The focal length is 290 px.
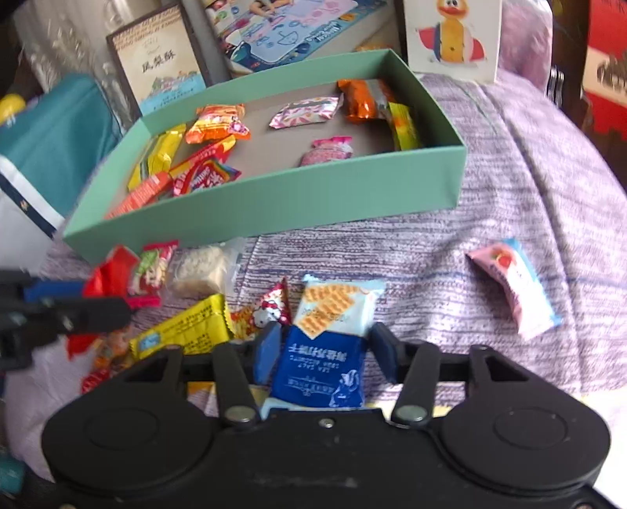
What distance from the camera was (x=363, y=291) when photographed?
15.1 centimetres

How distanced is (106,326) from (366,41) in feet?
1.653

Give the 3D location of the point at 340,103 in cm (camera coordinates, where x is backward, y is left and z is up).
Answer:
(-30.7, -1.8, 18.0)

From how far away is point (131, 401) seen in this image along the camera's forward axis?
0.051m

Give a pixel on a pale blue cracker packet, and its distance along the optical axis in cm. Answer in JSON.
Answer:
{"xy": [336, 301], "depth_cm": 14.9}

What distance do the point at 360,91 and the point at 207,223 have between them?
0.222 meters

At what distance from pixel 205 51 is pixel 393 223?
0.508 metres

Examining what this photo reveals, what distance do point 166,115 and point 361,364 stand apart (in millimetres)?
426

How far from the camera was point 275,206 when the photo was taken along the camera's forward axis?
20.4cm

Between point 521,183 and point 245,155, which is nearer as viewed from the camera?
point 521,183

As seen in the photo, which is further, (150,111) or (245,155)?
(150,111)

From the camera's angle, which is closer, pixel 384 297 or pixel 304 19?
pixel 384 297

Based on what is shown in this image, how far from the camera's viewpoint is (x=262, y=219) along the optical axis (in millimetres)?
213

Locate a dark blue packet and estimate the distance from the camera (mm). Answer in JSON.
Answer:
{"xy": [319, 371], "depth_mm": 130}

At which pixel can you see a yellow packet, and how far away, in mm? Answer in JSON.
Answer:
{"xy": [188, 329], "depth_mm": 169}

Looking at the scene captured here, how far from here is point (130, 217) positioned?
19.9 centimetres

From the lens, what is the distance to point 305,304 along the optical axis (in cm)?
15.1

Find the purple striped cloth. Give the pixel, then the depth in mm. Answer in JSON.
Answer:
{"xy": [489, 188], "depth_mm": 211}

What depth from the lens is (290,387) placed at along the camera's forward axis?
0.402 ft

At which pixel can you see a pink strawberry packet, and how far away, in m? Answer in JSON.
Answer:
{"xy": [513, 285], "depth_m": 0.149}

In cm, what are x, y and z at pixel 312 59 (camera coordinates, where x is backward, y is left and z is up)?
(-30.8, 1.5, 25.1)

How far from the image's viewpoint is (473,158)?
23.7 cm
